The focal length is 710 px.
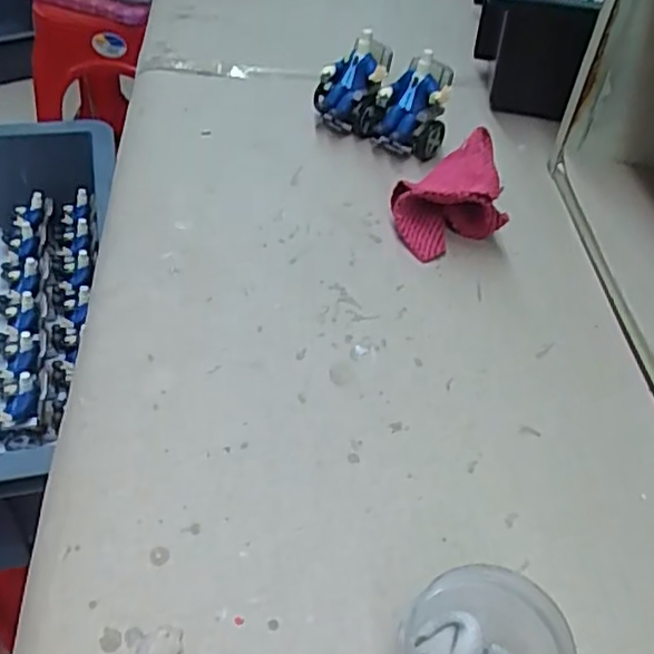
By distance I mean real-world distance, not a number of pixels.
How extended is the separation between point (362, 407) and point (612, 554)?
12.3 centimetres

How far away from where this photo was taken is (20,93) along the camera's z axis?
224.4cm

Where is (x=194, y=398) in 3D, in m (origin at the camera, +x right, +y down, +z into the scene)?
(-0.061, 0.033, 0.328)

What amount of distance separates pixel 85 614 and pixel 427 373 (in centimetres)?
18.7

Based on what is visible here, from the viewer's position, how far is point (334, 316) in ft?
1.241

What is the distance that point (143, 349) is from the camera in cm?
35.2

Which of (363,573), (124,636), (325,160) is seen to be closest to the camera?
(124,636)

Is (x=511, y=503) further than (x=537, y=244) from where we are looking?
No

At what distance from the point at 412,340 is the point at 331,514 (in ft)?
0.373

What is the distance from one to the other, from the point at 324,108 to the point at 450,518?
336 mm

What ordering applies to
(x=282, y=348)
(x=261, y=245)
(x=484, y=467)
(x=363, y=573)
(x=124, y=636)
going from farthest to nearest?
(x=261, y=245) > (x=282, y=348) > (x=484, y=467) > (x=363, y=573) > (x=124, y=636)

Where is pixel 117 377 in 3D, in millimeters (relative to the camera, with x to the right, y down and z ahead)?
(-99, 24, 336)

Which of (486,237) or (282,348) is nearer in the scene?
(282,348)

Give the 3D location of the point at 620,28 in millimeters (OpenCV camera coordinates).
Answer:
(174, -177, 424)

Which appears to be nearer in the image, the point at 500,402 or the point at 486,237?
the point at 500,402

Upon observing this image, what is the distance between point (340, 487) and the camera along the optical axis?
30.2 cm

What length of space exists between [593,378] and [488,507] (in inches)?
3.93

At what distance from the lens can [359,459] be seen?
12.25 inches

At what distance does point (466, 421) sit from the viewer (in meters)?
0.329

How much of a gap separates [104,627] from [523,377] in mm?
222

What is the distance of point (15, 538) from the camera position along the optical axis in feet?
1.534

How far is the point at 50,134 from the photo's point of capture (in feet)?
2.375

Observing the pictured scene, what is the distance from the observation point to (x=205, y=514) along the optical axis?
0.284 meters
